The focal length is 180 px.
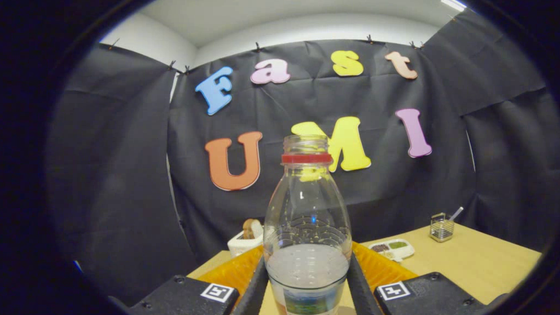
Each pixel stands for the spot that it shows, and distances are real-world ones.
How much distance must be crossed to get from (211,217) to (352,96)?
1.03m

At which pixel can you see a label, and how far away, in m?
(305, 306), 0.074 m

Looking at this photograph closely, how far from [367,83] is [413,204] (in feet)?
2.60

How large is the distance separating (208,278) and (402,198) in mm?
878

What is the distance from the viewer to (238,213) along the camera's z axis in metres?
0.81

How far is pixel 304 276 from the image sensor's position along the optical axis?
0.248 ft

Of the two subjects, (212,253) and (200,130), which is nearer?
(212,253)

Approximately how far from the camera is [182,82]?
1.10 metres

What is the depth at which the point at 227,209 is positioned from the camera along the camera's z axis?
825 mm

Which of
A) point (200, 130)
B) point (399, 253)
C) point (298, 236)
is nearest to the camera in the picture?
point (298, 236)

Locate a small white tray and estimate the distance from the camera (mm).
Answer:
(394, 249), 456 mm

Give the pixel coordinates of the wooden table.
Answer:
(475, 267)

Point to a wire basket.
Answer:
[441,228]

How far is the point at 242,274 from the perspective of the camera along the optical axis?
0.09 meters

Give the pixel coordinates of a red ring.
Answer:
(305, 158)

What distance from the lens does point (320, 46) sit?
0.98 metres

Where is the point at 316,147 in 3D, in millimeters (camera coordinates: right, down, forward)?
(19, -6, 94)

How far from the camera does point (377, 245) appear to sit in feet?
1.75

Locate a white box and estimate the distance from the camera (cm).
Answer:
[243,242], 50.2 cm

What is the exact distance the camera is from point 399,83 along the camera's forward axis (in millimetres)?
804

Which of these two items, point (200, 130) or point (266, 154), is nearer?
point (266, 154)

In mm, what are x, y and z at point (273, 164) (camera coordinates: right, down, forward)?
(-31, 34, 838)

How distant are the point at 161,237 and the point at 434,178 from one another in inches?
57.56
